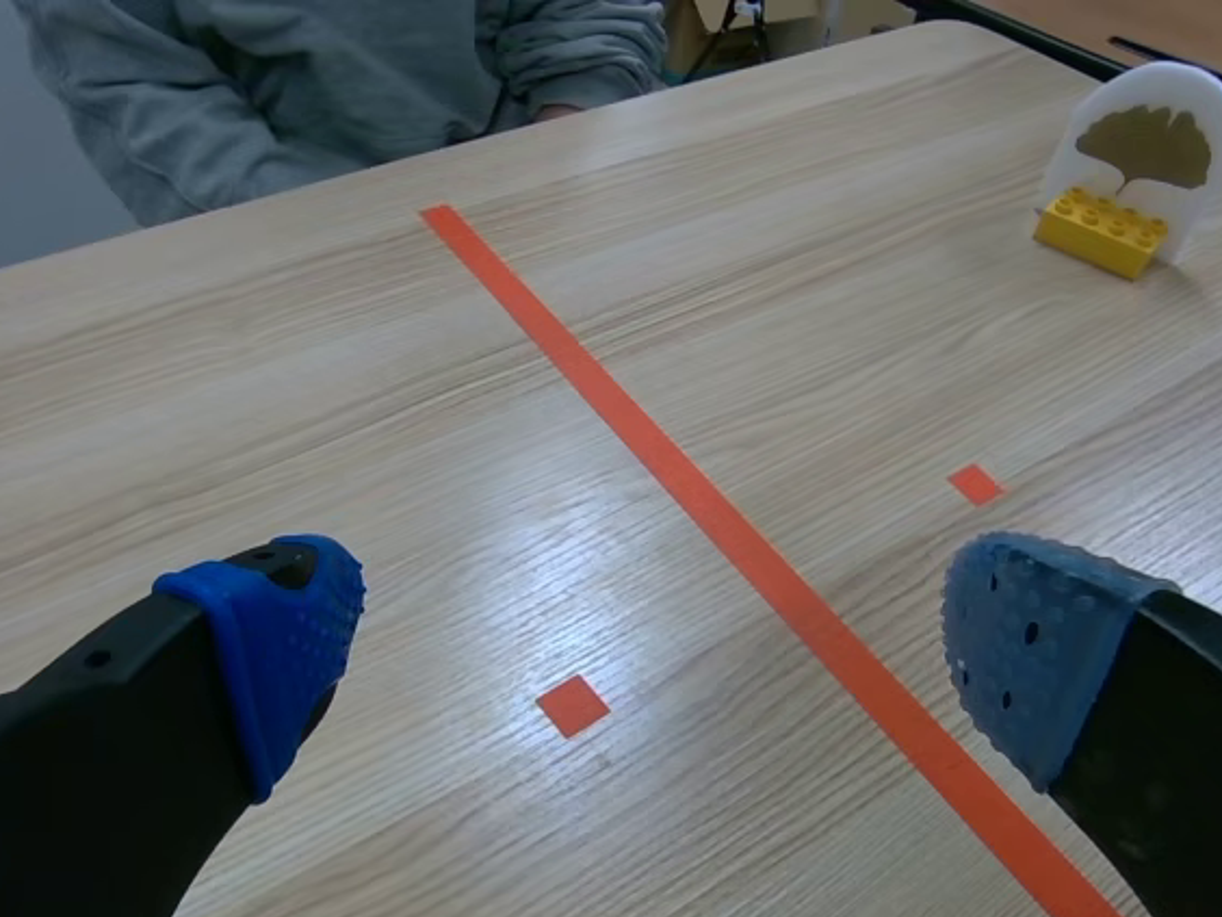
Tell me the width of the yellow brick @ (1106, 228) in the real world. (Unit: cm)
4cm.
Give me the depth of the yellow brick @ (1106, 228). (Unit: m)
0.50m.
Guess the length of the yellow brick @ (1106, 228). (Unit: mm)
67mm.
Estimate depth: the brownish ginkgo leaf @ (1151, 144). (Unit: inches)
19in.
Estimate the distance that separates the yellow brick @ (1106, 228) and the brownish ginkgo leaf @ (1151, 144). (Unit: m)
0.05m.
